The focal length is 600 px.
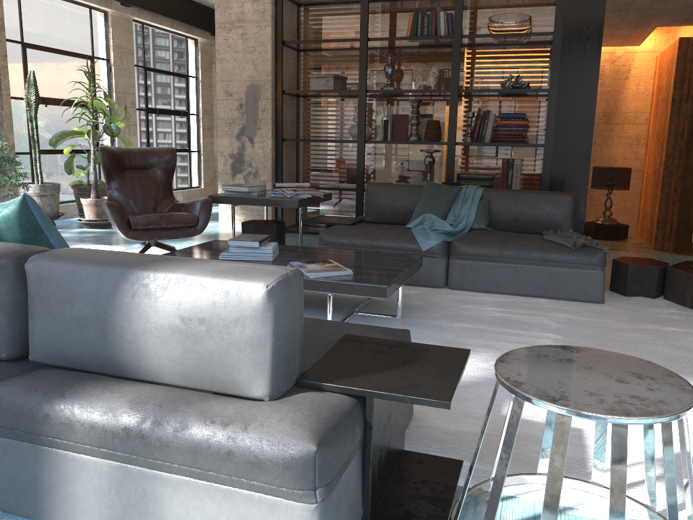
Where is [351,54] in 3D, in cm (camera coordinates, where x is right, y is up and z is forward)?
(6, 232, 679)

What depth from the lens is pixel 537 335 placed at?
327 centimetres

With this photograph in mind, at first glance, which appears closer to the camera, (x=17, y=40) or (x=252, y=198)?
(x=252, y=198)

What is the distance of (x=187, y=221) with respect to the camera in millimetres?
4703

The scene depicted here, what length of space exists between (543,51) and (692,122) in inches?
139

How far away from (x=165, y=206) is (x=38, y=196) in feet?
7.22

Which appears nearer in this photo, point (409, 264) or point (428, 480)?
point (428, 480)

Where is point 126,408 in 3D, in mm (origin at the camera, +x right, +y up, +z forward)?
(-543, -367, 1485)

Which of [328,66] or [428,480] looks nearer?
[428,480]

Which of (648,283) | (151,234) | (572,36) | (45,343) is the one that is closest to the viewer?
(45,343)

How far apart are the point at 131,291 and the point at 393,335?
89cm

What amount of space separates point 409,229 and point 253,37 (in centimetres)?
319

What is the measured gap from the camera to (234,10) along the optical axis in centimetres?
639

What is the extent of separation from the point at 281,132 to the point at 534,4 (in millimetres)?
2932

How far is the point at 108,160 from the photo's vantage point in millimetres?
4986

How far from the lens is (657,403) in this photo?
1.29 meters

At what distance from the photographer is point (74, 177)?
309 inches

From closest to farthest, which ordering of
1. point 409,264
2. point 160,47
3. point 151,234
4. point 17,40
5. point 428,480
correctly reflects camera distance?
point 428,480, point 409,264, point 151,234, point 17,40, point 160,47

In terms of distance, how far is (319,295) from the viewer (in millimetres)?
4012

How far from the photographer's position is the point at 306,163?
7.19 metres

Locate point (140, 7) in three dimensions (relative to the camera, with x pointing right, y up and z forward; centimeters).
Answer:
(-288, 354, 840)

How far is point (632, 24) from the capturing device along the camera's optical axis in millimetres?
8282

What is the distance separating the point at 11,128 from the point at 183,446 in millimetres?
6621
